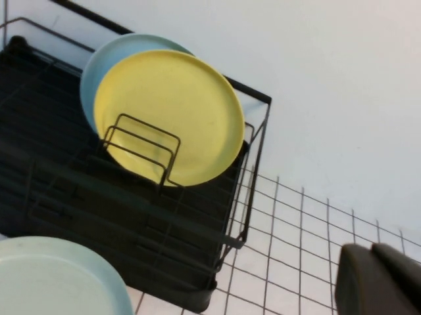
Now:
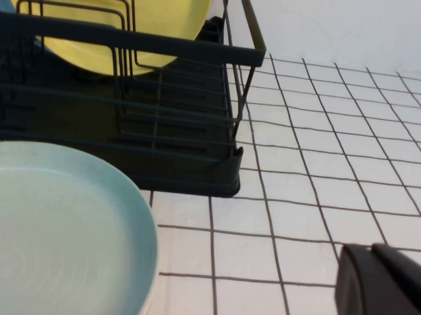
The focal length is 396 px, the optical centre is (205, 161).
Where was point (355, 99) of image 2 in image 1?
[330, 241]
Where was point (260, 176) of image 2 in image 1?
[226, 299]
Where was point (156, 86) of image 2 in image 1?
[176, 196]
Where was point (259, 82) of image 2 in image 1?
[259, 204]
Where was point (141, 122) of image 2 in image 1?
[154, 231]
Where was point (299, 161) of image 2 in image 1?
[261, 292]
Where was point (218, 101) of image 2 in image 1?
[217, 222]
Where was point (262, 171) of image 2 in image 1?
[229, 294]
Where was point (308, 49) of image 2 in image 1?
[309, 183]
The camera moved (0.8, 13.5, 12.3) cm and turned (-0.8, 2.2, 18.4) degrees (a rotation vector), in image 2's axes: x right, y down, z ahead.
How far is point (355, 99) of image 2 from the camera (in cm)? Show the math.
In image 1: (330, 241)
Lens distortion: small
With the camera's turn undone = (330, 241) rotated by (0.8, -2.2, -18.4) degrees = (331, 194)
Disparity in y = 194 - 99 = 95 px
Pixels from centre = 194 - 161 = 33 px
Depth = (focal length × move down - pixels from centre × move ahead) / disparity = (396 × 13.5 - 33 × 12.3) / 95 = (5346 - 405.9) / 95 = 4940.1 / 95 = 52.0 cm
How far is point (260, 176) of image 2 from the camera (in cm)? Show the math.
In image 1: (226, 299)
Lens distortion: small
With the camera's turn undone = (226, 299) rotated by (0.8, -2.2, -18.4) degrees = (252, 281)
Disparity in y = 281 - 176 = 105 px
Pixels from centre = 281 - 161 = 120 px
Depth = (focal length × move down - pixels from centre × move ahead) / disparity = (396 × 13.5 - 120 × 12.3) / 105 = (5346 - 1476) / 105 = 3870 / 105 = 36.9 cm
